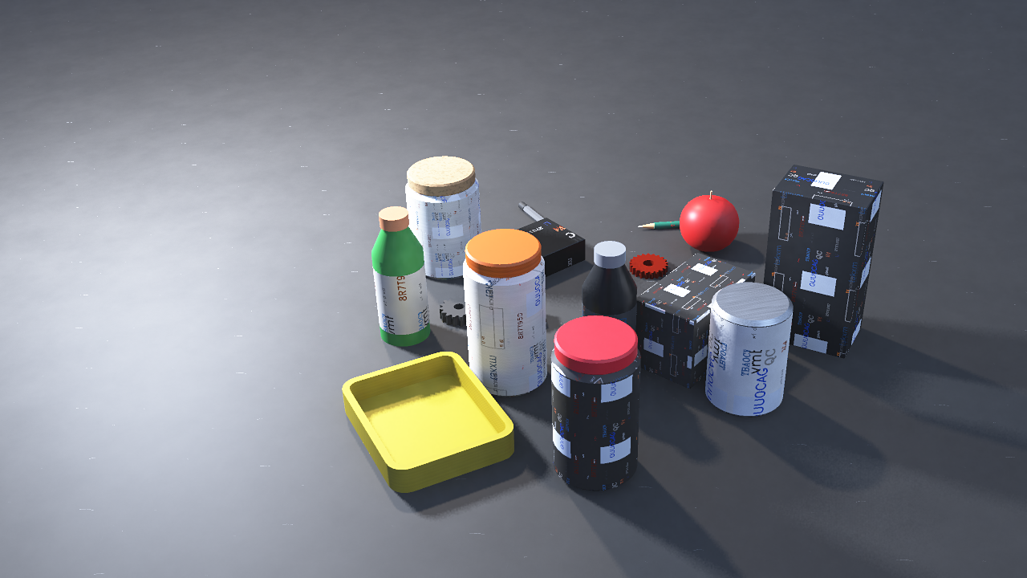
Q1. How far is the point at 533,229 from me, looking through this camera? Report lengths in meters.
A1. About 1.32 meters

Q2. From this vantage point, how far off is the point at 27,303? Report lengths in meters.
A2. About 1.28 meters

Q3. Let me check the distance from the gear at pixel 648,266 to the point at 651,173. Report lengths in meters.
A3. About 0.26 meters

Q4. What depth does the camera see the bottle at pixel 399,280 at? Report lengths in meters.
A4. About 1.13 meters

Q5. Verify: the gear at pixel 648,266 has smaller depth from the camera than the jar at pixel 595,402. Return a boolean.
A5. False

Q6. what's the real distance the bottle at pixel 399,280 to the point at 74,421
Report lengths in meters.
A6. About 0.35 meters

